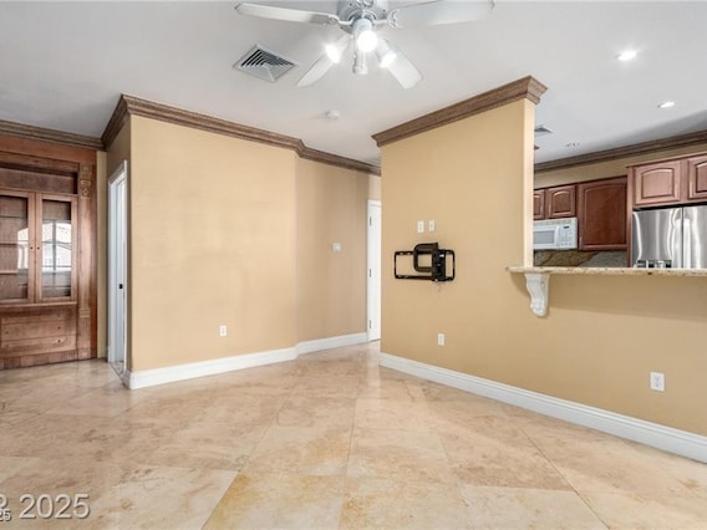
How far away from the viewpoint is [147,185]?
3477 millimetres

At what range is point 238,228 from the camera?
4121 millimetres

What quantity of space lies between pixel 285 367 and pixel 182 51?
3167mm

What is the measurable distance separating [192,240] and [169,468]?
7.44ft

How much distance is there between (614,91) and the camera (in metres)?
3.29

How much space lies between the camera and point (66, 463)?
2.14 m

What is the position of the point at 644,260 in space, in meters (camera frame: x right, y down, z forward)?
(3.13, -0.05, 4.18)

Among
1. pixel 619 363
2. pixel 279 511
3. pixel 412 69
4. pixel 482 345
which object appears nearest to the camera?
pixel 279 511

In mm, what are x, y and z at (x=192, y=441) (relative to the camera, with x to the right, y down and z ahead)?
(-1077, 1171, 2446)

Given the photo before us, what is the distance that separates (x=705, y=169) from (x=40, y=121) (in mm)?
6916

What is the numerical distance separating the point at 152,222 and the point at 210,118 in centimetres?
122

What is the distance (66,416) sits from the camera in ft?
9.21

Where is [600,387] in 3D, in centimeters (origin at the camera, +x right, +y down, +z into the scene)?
(179, 89, 280)

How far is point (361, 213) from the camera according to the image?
5.61m

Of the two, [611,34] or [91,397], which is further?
[91,397]

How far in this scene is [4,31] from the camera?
2.33 metres

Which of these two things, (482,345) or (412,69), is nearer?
(412,69)

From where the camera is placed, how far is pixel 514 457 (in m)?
2.34

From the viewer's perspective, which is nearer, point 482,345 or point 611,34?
point 611,34

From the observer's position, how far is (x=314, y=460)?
87.8 inches

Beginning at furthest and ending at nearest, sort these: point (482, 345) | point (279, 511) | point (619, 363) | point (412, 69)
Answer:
1. point (482, 345)
2. point (619, 363)
3. point (412, 69)
4. point (279, 511)

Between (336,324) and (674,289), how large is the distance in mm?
3710

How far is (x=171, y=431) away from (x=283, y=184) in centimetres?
290
